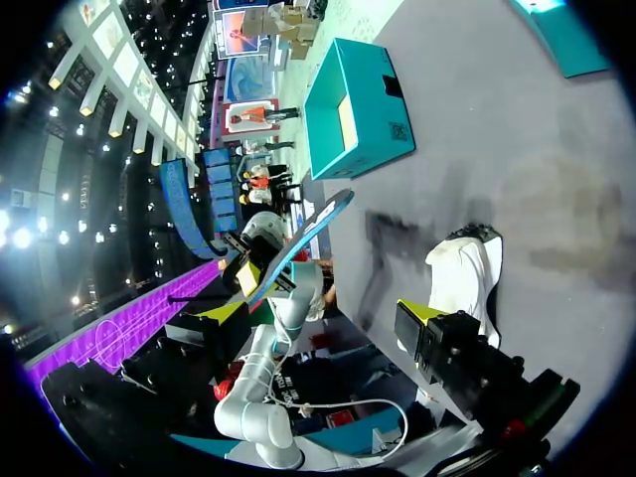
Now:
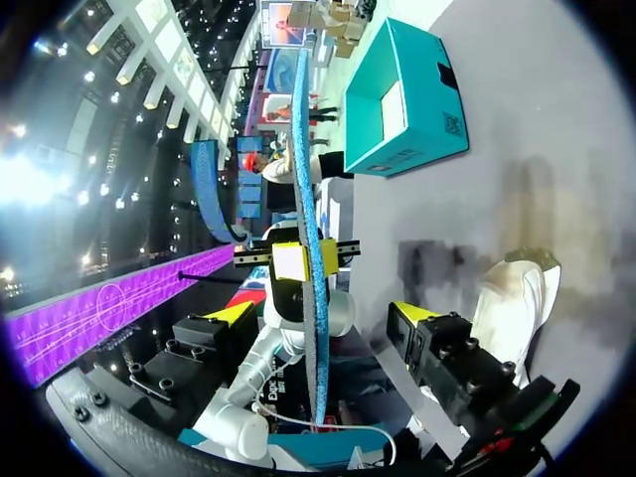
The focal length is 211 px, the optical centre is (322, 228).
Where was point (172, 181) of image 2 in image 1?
[146, 206]
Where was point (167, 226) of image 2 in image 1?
[148, 252]
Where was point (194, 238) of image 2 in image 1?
[176, 260]
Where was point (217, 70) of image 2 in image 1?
[176, 87]
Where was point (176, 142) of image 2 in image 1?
[144, 166]
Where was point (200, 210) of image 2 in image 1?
[177, 231]
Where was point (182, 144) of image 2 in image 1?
[150, 167]
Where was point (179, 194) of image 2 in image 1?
[155, 218]
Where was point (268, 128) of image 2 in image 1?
[233, 139]
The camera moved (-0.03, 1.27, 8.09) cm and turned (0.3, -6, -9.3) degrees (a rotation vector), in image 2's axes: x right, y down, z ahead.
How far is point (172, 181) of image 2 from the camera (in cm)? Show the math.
In image 1: (146, 206)
Lens distortion: too large to triangulate
Depth by eye: about 585.8 cm
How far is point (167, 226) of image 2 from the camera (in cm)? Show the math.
In image 1: (148, 252)
Lens distortion: too large to triangulate
Depth by eye: about 593.9 cm
